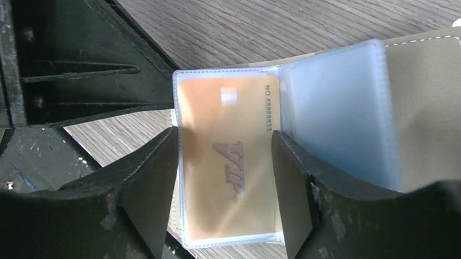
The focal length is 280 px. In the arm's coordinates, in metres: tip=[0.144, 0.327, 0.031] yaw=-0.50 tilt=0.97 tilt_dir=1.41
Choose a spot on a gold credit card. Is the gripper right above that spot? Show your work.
Gold credit card: pixel (227, 163)
Where the gripper would land: (223, 136)
Gap right in the picture ≈ 0.001 m
Gap up in the picture ≈ -0.014 m
Picture right, in the arm's axes = (cos(yaw), sin(yaw)) = (cos(-0.50), sin(-0.50)) = (0.878, -0.479)
Picture up, in the arm's axes = (-sin(yaw), cos(yaw)) = (0.479, 0.878)
Move = gap right * picture right + gap up * picture up = 0.001 * (0.878, -0.479) + (-0.014) * (0.479, 0.878) = (-0.006, -0.013) m
Goal = tip + move = (0.144, 0.327) + (-0.006, -0.013) = (0.138, 0.314) m
Distance to move = sqrt((-0.006)^2 + (-0.013)^2) = 0.014 m
Lined up (within 0.02 m)? 0.014 < 0.02, so yes
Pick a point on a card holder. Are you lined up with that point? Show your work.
Card holder: pixel (432, 97)
Where the gripper would land: (223, 136)
Gap right in the picture ≈ 0.096 m
Gap up in the picture ≈ 0.020 m
Picture right, in the arm's axes = (cos(yaw), sin(yaw)) = (cos(-0.50), sin(-0.50)) = (0.878, -0.479)
Picture up, in the arm's axes = (-sin(yaw), cos(yaw)) = (0.479, 0.878)
Move = gap right * picture right + gap up * picture up = 0.096 * (0.878, -0.479) + 0.020 * (0.479, 0.878) = (0.094, -0.028) m
Goal = tip + move = (0.144, 0.327) + (0.094, -0.028) = (0.238, 0.299) m
Distance to move = sqrt(0.094^2 + (-0.028)^2) = 0.098 m
Lined up (within 0.02 m)? 0.098 >= 0.02, so no
